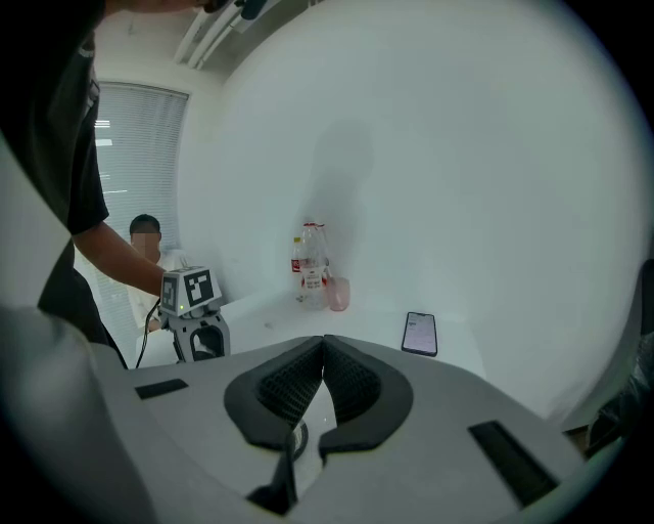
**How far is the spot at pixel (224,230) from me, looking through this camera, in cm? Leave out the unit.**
87.0

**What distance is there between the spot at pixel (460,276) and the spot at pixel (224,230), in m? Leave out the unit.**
1.153

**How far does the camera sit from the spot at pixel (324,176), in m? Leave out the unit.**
0.474

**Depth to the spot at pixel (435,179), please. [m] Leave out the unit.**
0.317

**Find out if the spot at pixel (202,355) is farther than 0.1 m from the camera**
yes

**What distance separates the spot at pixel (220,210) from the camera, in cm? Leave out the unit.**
86.3

